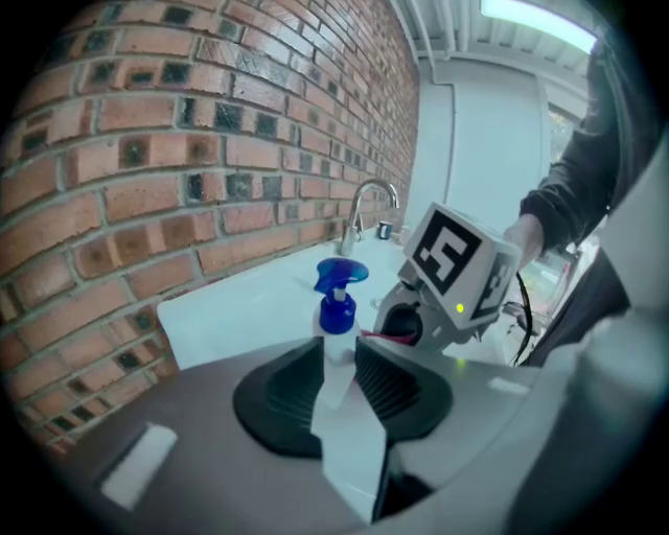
Prompt: Tell me the distance between the camera and the bottle.
Response: 0.126 meters from the camera.

